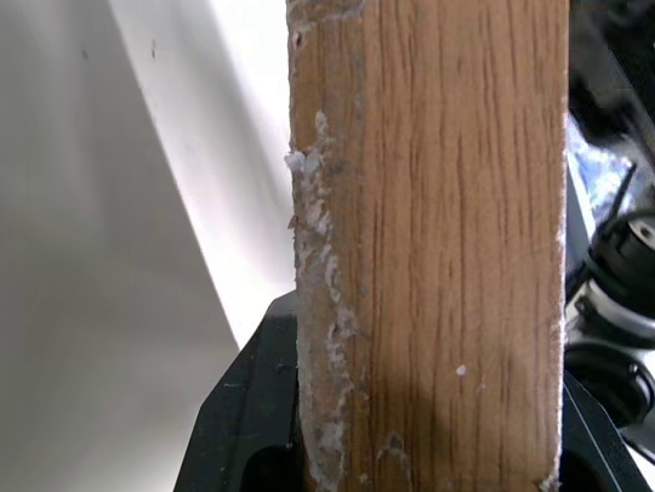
1. Pixel (324, 402) — depth?
A. 3.4 centimetres
B. 5.8 centimetres
B
2. What distance is pixel (184, 255) from the camera at?
A. 1.9 centimetres
B. 3.9 centimetres
C. 8.1 centimetres
D. 17.1 centimetres
D
3. What's the camera depth reading for pixel (175, 186)?
A. 4.5 centimetres
B. 17.8 centimetres
C. 8.9 centimetres
B
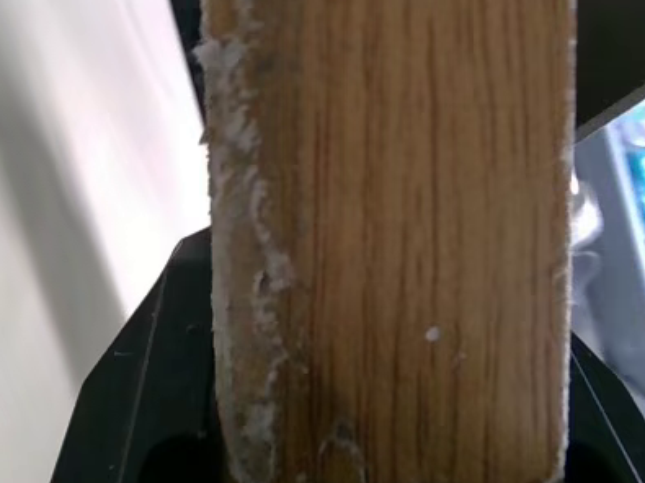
4. Pixel (480, 193) — depth?
A. 5.7 centimetres
B. 11.2 centimetres
A
5. What distance is pixel (448, 75) from the camera at?
A. 13.2 centimetres
B. 5.6 centimetres
C. 8.6 centimetres
D. 20.2 centimetres
B
6. What's the camera depth reading for pixel (329, 465)?
A. 8.7 centimetres
B. 5.8 centimetres
B
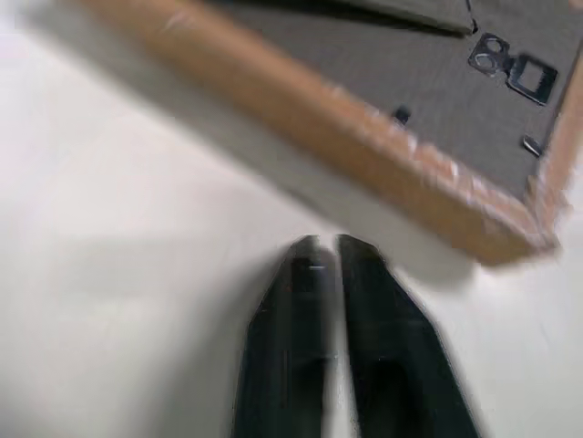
7. Pixel (117, 282) — depth?
A. 9.3 centimetres
B. 18.6 centimetres
C. 4.7 centimetres
D. 2.3 centimetres
A
8. What distance is pixel (88, 274) from the camera at?
A. 18.0 centimetres
B. 9.3 centimetres
B
9. What's the camera depth reading for pixel (142, 89)?
A. 5.7 centimetres
B. 11.9 centimetres
B
